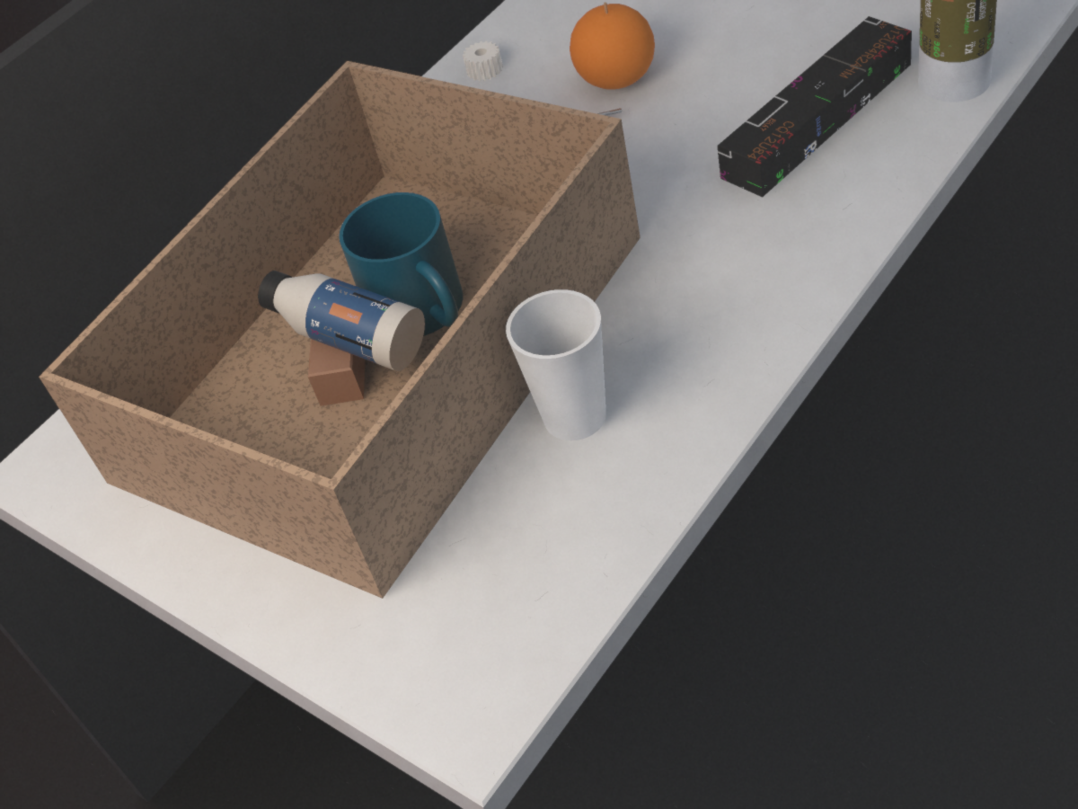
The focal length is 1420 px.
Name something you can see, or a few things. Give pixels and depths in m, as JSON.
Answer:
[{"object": "mug", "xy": [411, 271], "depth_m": 1.071}, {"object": "box", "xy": [814, 106], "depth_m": 1.172}]

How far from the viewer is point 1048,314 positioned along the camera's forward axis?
197.4 cm

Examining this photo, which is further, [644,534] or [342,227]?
[342,227]

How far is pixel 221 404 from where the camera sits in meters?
1.108

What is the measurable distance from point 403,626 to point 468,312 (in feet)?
0.702

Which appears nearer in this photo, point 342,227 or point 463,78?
point 342,227

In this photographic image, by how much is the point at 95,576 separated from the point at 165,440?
160 millimetres

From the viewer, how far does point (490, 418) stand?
3.356ft

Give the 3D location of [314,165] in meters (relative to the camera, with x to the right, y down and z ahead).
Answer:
(-0.185, -0.197, 1.177)

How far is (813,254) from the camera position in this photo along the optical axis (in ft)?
3.639

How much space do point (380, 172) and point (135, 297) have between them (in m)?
0.296

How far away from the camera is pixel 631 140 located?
124.2cm

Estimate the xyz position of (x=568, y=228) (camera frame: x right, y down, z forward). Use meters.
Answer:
(0.021, -0.129, 1.044)

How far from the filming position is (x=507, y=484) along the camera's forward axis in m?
1.009

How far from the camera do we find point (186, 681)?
168.9 cm

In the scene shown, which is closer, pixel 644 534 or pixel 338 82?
pixel 644 534

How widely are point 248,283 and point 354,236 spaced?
10.1cm

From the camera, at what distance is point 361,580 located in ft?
3.141
